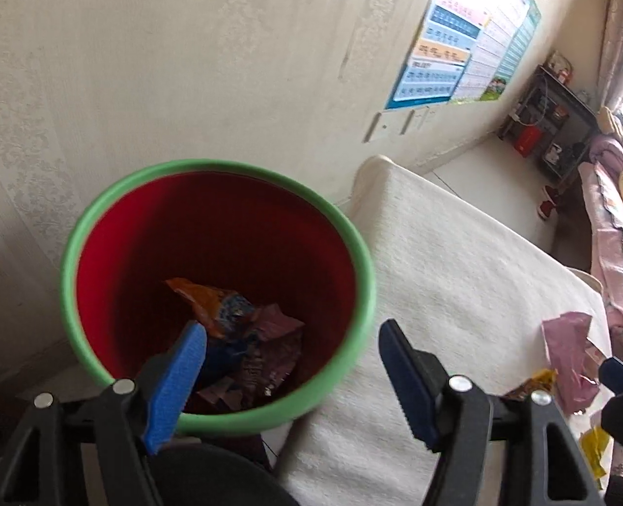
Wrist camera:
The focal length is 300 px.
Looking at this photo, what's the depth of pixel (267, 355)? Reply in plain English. The range from the camera to pixel (267, 355) is 35.5 centimetres.
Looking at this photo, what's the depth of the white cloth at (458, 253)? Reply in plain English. The range from the camera to the white cloth at (458, 253) is 33.0 centimetres.
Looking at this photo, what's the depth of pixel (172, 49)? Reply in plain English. The range from the camera to pixel (172, 49) is 24.1 centimetres.
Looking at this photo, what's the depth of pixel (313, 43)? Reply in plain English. The range from the camera to pixel (313, 43) is 35.9 centimetres.
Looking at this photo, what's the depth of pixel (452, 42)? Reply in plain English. The range from the camera to pixel (452, 42) is 57.2 centimetres.
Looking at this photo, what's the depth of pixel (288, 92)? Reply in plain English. The range from the camera to pixel (288, 92) is 41.0 centimetres.
